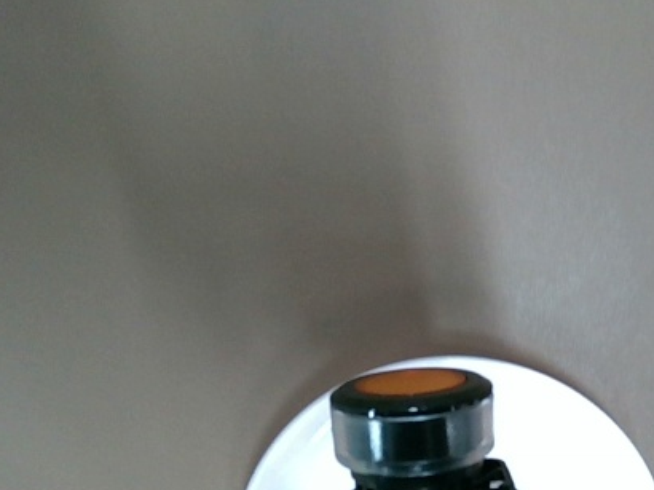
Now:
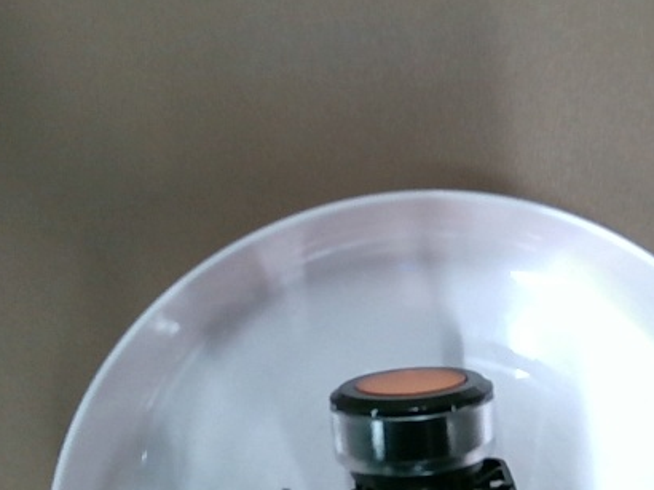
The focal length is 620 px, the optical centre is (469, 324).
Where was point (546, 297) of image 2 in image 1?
[515, 406]
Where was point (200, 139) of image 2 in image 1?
[313, 316]
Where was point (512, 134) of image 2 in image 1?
[495, 309]
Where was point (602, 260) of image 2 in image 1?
[546, 386]
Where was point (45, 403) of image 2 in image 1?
[222, 465]
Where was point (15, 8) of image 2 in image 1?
[214, 248]
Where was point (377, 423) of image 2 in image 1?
moved
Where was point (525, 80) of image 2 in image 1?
[502, 278]
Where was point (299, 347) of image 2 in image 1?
hidden
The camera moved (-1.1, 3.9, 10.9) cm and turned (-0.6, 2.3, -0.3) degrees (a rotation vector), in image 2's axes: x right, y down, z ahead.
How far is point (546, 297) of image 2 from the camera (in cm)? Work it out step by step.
In image 1: (515, 406)
Lens distortion: small
Without the rotation = (515, 406) rotated by (0.6, -2.3, 0.3) degrees = (490, 399)
Parallax in y = 399 - 297 = 102 px
Pixels from centre = 399 - 324 = 75 px
Depth = (focal length × move down - pixels from centre × move ahead) / parallax = (620 × 3.9 - 75 × 10.9) / 102 = (2418 - 817.5) / 102 = 1600.5 / 102 = 15.7 cm
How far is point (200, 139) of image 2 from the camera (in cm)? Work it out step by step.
In image 1: (313, 316)
Lens distortion: small
Without the rotation = (313, 316) rotated by (0.6, -2.3, 0.3) degrees = (286, 308)
Parallax in y = 308 - 139 = 169 px
Pixels from centre = 308 - 324 = -16 px
Depth = (focal length × move down - pixels from centre × move ahead) / parallax = (620 × 3.9 - (-16) × 10.9) / 169 = (2418 - (-174.4)) / 169 = 2592.4 / 169 = 15.3 cm
